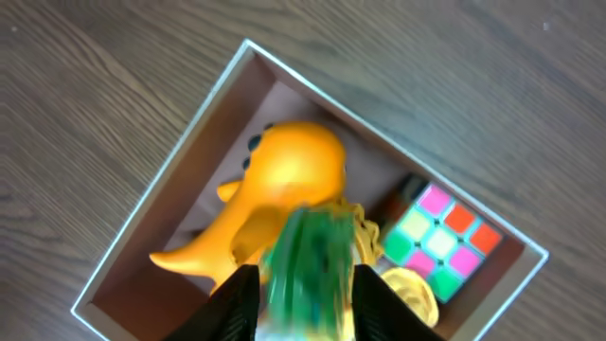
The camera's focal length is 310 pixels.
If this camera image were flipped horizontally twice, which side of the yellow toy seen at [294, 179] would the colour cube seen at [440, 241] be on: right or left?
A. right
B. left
A
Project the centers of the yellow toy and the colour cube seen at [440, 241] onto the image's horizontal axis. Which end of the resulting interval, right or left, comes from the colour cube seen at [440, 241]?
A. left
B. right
B
